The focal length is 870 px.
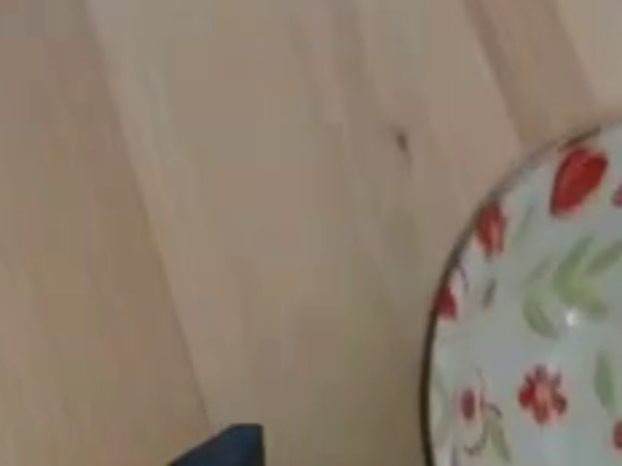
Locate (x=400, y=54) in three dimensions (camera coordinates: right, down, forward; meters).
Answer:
(0.023, -0.044, 0.221)

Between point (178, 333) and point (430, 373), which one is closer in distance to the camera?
point (430, 373)

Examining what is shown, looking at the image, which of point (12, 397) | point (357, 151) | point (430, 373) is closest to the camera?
point (430, 373)

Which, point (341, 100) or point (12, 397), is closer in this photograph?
point (12, 397)

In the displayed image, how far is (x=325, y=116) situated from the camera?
8.40 inches

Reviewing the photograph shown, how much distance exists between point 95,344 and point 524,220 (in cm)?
9.5

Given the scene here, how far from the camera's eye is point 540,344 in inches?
7.40

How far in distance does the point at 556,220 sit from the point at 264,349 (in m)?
0.069

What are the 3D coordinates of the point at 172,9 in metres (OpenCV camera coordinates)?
(-0.033, -0.053, 0.217)

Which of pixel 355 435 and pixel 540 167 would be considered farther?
pixel 355 435

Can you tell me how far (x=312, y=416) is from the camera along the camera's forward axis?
19.0cm

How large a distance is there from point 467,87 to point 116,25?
0.284 feet

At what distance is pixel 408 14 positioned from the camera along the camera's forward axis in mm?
225

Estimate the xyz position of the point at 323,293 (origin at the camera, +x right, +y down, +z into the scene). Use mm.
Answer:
(3, 14, 199)

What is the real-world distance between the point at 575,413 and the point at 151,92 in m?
0.124

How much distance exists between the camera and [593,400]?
19.6 centimetres

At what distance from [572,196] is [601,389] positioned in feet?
0.180

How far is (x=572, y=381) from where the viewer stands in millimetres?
194

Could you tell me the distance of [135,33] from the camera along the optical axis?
0.700 feet

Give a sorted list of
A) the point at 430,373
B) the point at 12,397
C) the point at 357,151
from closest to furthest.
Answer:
the point at 430,373 < the point at 12,397 < the point at 357,151

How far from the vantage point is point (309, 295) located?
0.199 m

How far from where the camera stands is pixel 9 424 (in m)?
0.182

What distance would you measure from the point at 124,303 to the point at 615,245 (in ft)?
0.352
